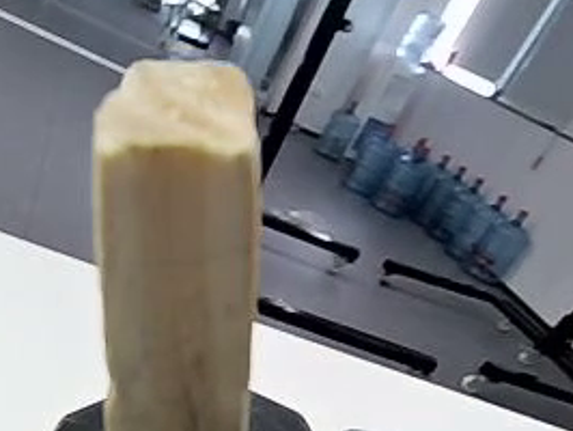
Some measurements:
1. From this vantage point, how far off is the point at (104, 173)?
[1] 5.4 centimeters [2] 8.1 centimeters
[1]
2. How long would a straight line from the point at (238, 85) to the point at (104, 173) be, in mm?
16 millimeters.
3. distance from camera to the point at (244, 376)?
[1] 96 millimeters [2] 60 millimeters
[2]
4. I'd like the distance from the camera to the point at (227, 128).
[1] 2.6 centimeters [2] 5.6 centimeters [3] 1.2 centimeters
[2]
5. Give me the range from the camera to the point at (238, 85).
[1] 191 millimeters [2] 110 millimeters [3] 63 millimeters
[3]
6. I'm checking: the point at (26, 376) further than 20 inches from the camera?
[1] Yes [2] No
[2]
